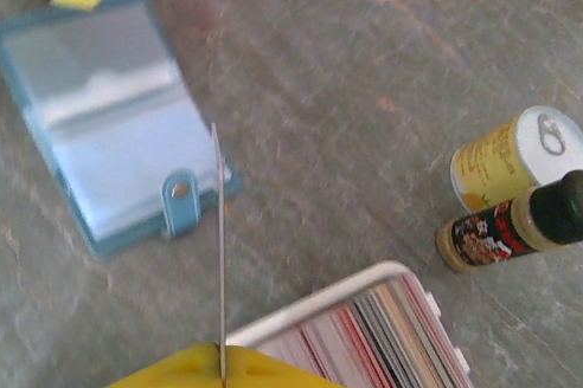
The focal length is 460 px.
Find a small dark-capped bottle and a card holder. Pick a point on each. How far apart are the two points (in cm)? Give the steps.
Small dark-capped bottle: at (521, 228), depth: about 27.8 cm
Card holder: at (107, 117), depth: about 28.7 cm
Offset across the image: about 26.2 cm
Depth offset = 28.7 - 27.8 = 0.9 cm
Total distance = sqrt(offset across the image^2 + depth offset^2) = sqrt(26.2^2 + 0.9^2) = 26.2 cm
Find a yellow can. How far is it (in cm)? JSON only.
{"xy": [508, 157], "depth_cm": 31.9}
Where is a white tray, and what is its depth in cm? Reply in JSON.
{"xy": [319, 304], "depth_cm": 25.3}
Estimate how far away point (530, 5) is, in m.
0.479
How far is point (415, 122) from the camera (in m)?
0.375
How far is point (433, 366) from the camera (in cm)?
25.1
